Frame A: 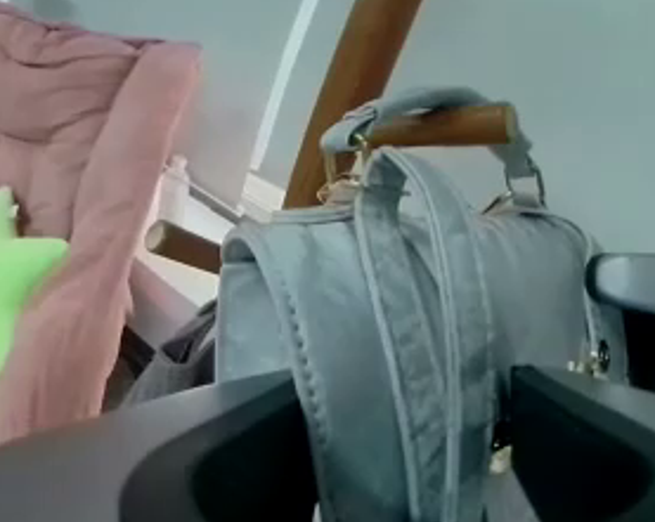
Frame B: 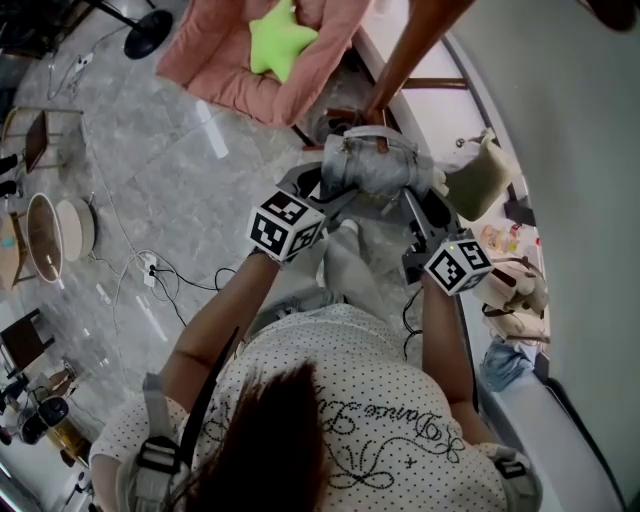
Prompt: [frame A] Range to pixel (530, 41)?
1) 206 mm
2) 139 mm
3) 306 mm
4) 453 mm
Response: 4

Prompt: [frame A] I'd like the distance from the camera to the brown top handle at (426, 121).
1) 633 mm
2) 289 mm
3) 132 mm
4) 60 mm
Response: 3

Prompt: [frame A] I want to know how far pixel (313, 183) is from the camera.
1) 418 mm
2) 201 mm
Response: 2

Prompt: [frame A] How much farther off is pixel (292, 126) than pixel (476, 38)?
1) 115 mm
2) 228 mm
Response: 2

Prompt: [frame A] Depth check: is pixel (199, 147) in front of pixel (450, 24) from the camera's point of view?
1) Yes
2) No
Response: 2

